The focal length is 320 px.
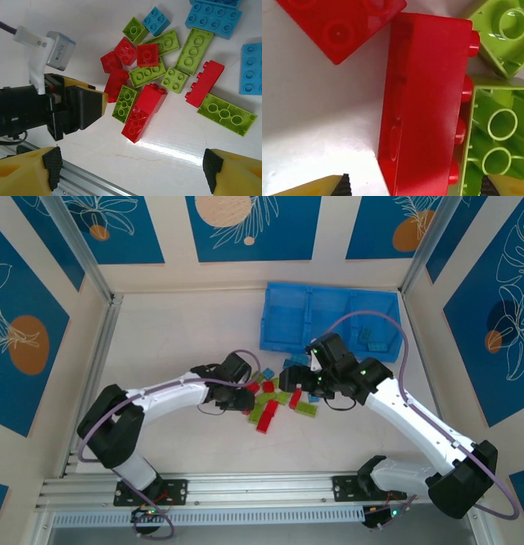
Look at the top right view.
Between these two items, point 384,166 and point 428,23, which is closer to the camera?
point 428,23

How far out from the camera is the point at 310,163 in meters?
0.130

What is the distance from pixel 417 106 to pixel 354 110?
3.5 centimetres

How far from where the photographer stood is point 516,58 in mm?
125

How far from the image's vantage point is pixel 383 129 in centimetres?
12.7

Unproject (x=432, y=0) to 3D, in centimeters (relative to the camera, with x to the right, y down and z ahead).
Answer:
(1.6, -3.9, 12.1)

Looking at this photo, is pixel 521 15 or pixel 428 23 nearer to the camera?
pixel 428 23

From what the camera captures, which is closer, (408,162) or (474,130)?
(408,162)

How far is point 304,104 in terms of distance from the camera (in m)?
0.123

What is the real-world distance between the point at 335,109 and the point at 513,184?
2.82 inches

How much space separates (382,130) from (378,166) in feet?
0.050

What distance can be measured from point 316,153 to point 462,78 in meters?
0.066

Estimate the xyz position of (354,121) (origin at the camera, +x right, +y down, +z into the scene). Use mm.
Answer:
(-15, 9, 129)

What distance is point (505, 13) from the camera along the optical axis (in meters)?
0.117

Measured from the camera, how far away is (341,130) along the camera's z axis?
12.9 centimetres

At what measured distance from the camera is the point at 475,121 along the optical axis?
0.412ft

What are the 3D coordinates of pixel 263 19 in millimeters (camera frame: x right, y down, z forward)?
(-46, -28, 111)

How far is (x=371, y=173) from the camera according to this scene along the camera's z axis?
0.137 meters

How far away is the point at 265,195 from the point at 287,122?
0.031m

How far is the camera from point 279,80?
0.118m
